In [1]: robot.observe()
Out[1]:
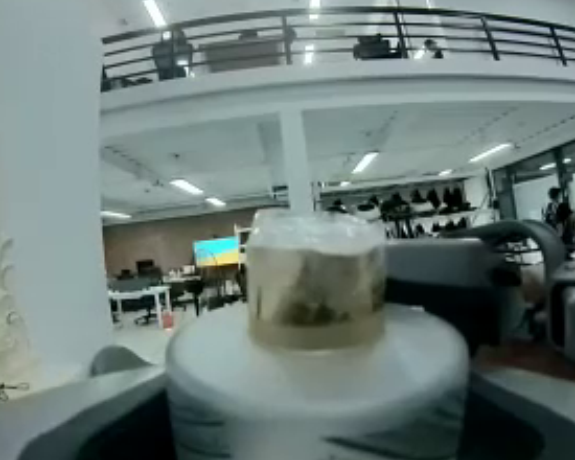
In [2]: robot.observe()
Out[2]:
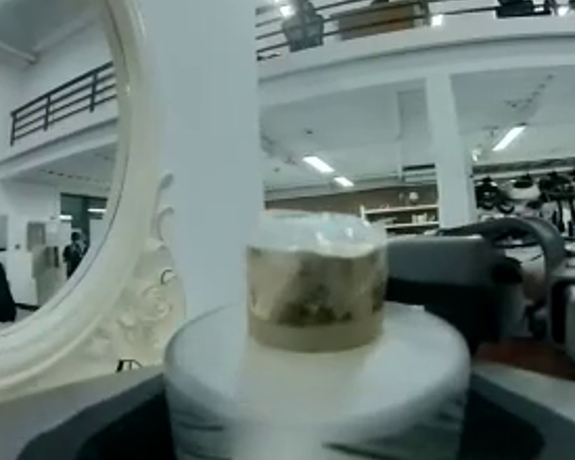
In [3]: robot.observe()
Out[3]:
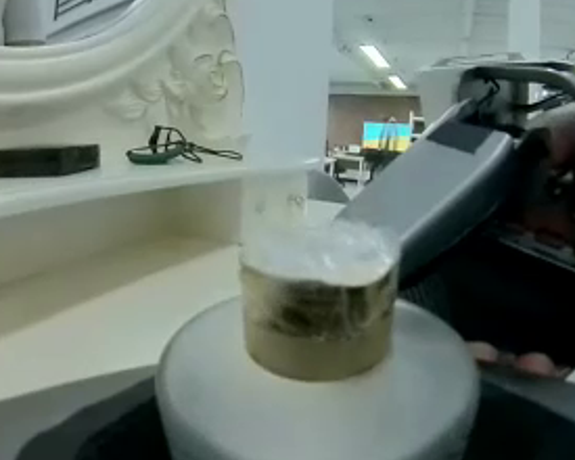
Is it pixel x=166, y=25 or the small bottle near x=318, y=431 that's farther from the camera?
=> pixel x=166, y=25
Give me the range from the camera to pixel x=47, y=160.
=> ~0.6 ft
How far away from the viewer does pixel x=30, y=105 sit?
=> ~0.7 ft
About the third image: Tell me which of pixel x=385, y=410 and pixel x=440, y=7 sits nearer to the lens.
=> pixel x=385, y=410
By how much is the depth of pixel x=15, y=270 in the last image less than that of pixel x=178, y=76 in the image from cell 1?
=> 9.8 ft
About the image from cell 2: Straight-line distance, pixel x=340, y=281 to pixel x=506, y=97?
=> ~12.8 ft
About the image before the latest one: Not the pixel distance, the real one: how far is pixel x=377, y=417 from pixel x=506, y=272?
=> ~0.3 ft
